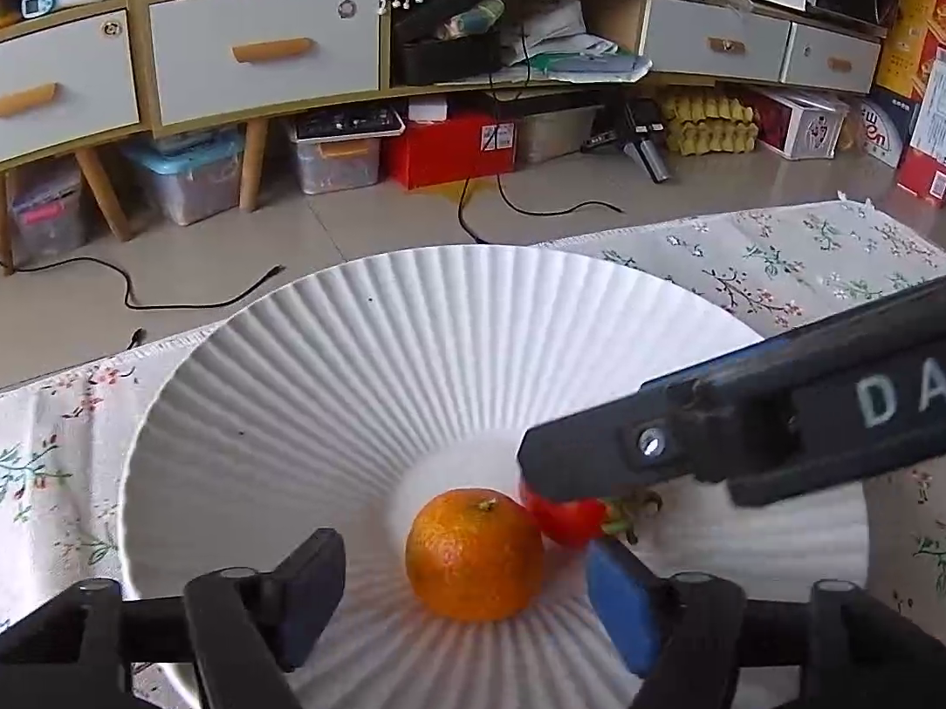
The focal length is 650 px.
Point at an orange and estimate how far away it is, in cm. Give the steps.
Position in the image: (475, 555)
Edges: (404, 555), (544, 555)
Size in pixels = 544 − 404 = 140 px
Real size ≈ 3.5 cm
Depth = focal length × real size / size in pixels = 650 × 3.5 / 140 = 16.2 cm
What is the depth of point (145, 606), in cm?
8.8
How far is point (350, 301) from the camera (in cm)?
23.1
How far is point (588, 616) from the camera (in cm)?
16.3
